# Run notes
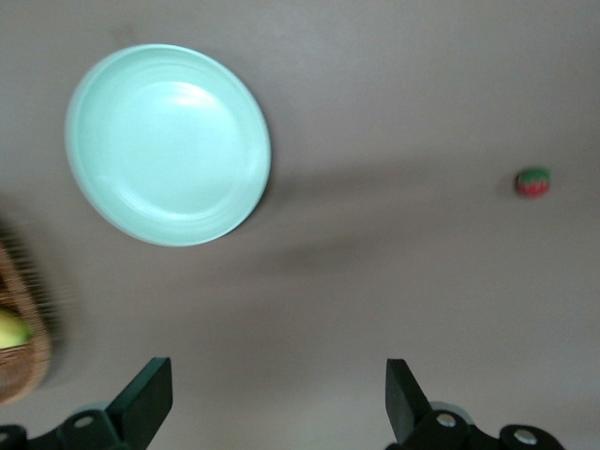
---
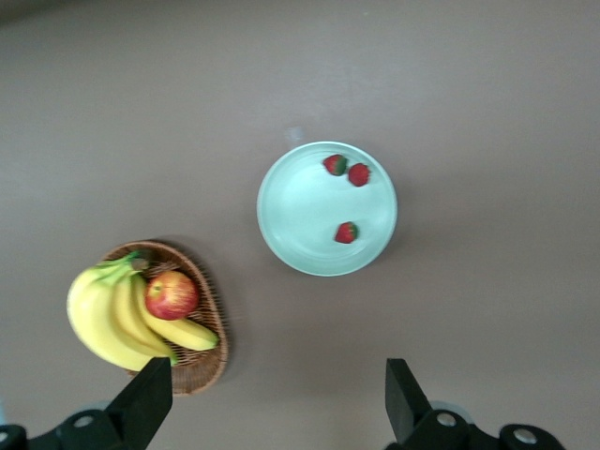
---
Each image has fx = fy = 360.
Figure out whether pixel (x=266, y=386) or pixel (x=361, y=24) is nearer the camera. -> pixel (x=361, y=24)
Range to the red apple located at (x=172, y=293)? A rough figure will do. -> ~54 centimeters
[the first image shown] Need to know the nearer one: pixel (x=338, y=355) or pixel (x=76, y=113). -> pixel (x=76, y=113)
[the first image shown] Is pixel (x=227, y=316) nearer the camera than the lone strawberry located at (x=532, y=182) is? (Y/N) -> N
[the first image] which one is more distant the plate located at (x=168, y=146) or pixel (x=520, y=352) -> pixel (x=520, y=352)
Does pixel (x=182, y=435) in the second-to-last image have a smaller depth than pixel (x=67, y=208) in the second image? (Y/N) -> Y
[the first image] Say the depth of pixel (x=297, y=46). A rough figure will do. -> ~36 centimeters
